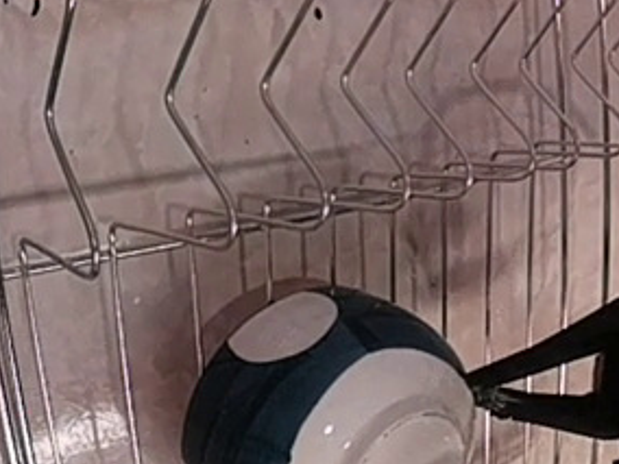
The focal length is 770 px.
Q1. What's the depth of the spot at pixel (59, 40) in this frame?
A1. approx. 25.7 centimetres

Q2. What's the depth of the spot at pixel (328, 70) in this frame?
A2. approx. 32.1 centimetres

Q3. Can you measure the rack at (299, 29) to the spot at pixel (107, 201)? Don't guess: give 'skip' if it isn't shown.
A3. approx. 10.7 centimetres

